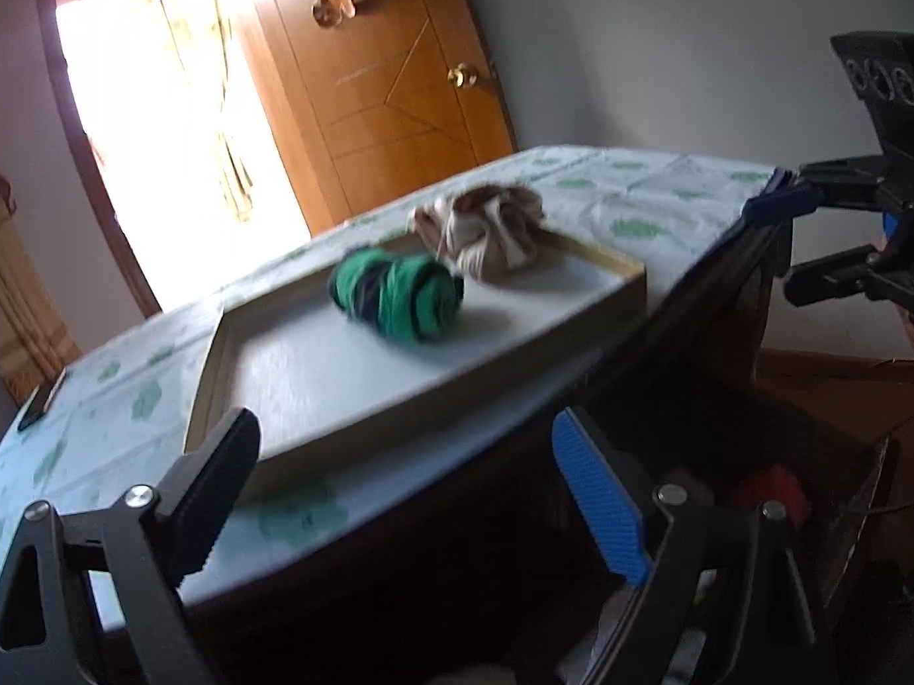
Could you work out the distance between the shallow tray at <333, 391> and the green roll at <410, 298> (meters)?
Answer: 0.084 meters
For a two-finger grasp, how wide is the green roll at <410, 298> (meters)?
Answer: 0.062 meters
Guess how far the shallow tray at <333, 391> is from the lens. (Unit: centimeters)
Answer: 27.8 centimeters
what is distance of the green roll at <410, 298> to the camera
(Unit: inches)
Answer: 11.1 inches
